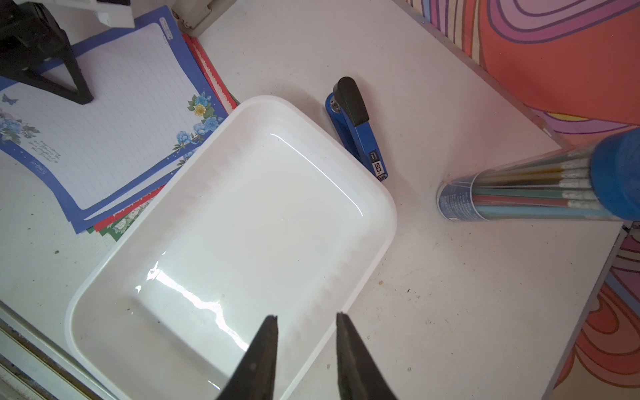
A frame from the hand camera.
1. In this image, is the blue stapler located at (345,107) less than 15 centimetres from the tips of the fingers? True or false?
False.
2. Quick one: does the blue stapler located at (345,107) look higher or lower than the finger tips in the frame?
Higher.
